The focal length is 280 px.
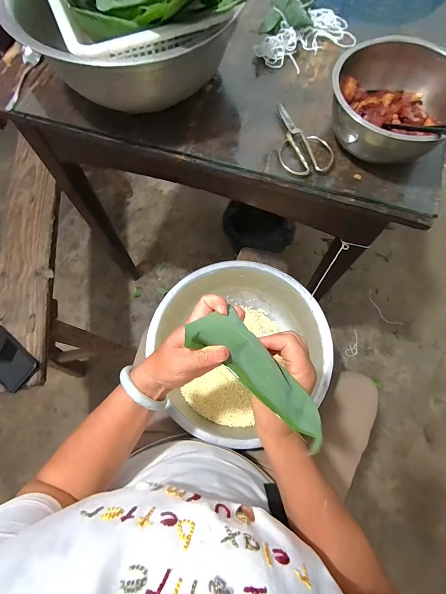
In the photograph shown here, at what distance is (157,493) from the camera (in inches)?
11.26

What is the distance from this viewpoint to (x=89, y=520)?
24.6 cm

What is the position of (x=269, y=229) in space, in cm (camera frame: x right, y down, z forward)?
(16.8, -24.3, 99.3)

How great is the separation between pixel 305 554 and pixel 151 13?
0.601 metres

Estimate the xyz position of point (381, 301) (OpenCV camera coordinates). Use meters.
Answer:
(0.662, 0.018, 1.154)

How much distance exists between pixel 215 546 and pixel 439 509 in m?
1.129

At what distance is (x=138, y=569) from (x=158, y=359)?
0.180 meters

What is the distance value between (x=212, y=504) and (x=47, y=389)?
1061 mm

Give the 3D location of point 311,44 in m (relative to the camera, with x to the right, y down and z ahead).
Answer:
(0.162, -0.462, 0.506)

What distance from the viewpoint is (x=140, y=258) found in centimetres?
123.2

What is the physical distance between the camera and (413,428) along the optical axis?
3.318 feet

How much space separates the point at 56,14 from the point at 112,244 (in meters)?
0.686

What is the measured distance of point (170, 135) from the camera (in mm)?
439

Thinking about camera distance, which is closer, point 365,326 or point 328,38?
point 328,38

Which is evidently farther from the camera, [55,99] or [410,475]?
[410,475]

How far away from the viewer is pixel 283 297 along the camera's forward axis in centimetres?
61.3

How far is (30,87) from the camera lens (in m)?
0.481

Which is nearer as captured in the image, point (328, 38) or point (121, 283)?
point (328, 38)

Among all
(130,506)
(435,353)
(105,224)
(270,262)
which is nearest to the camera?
(130,506)

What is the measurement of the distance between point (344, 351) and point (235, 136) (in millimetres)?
936

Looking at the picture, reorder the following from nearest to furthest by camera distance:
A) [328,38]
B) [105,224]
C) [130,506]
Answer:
1. [130,506]
2. [328,38]
3. [105,224]

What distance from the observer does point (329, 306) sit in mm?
1121

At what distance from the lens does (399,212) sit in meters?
0.397
